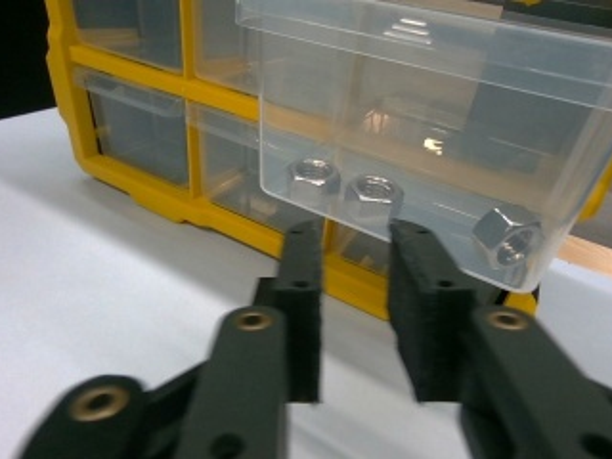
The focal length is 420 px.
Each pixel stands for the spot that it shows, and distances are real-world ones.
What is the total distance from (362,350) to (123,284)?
0.551 feet

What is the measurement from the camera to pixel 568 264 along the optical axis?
359 millimetres

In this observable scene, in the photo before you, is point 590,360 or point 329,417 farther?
point 590,360

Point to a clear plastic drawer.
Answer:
(452, 123)

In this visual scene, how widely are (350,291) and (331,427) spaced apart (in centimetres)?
9.2

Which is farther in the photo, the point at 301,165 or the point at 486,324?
the point at 301,165

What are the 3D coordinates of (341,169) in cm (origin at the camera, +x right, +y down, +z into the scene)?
(1.4, -2.3, 15.8)

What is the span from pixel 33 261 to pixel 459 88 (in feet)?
1.001

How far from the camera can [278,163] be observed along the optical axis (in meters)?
0.169

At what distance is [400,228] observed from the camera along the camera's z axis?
0.105 m

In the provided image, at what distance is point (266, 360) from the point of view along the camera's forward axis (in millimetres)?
61

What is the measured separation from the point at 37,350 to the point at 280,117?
0.648ft

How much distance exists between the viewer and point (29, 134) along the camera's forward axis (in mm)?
463

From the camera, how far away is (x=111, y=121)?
36.2cm

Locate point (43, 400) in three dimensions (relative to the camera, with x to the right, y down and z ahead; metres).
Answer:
(-0.133, 0.087, 0.214)

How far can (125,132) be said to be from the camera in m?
0.360

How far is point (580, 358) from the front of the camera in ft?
0.883
